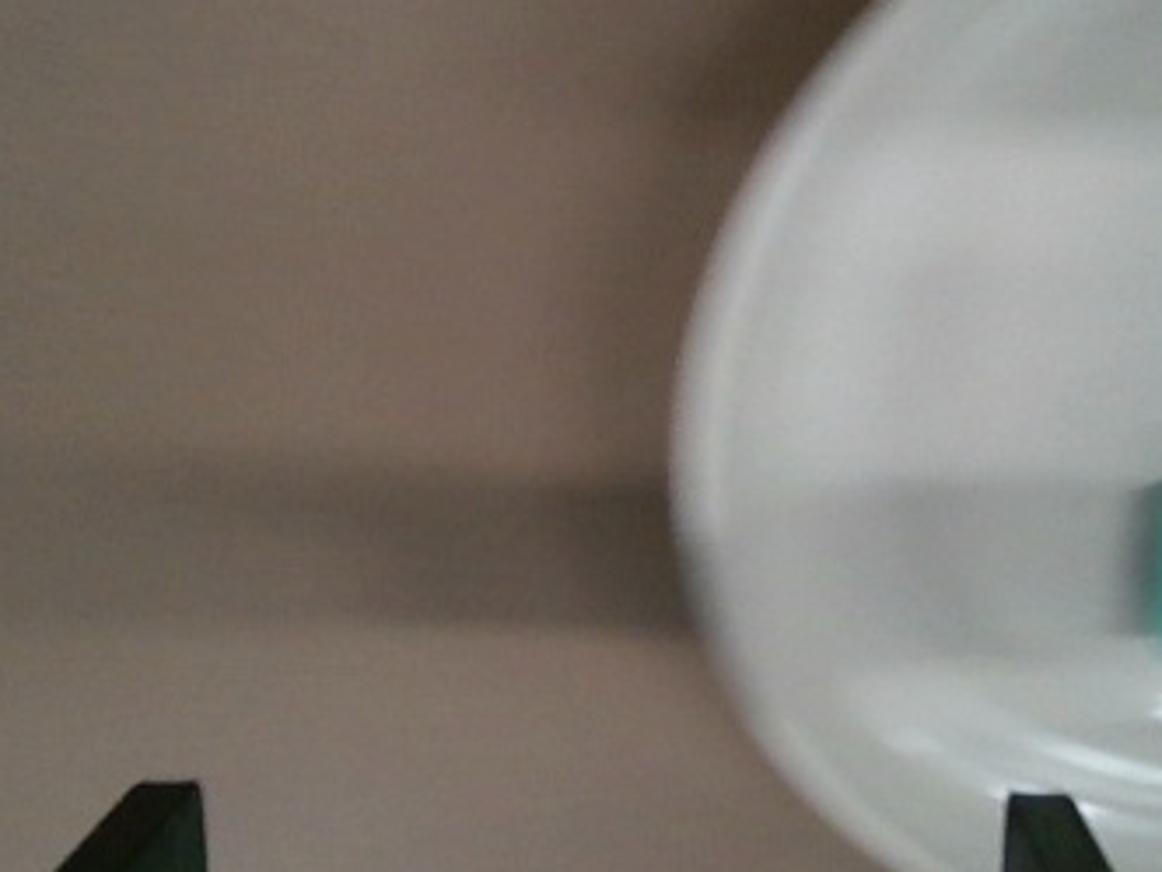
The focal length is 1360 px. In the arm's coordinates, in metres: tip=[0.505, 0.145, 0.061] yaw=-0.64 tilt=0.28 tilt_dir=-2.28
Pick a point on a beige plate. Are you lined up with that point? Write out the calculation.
Beige plate: at (978, 180)
Going straight down, the gripper lands at: (643, 527)
Error right in the image: about 0.050 m
Error up in the image: about 0.063 m
Image right, in the arm's axes = (cos(yaw), sin(yaw)) = (cos(-0.64), sin(-0.64)) = (0.802, -0.597)
Image up, in the arm's axes = (-sin(yaw), cos(yaw)) = (0.597, 0.802)
Move = error right * image right + error up * image up = 0.050 * (0.802, -0.597) + 0.063 * (0.597, 0.802) = (0.078, 0.021) m
Goal = tip + move = (0.505, 0.145) + (0.078, 0.021) = (0.583, 0.166) m
Distance to move = sqrt(0.078^2 + 0.021^2) = 0.081 m
Lined up (within 0.02 m)? 0.081 >= 0.02, so no
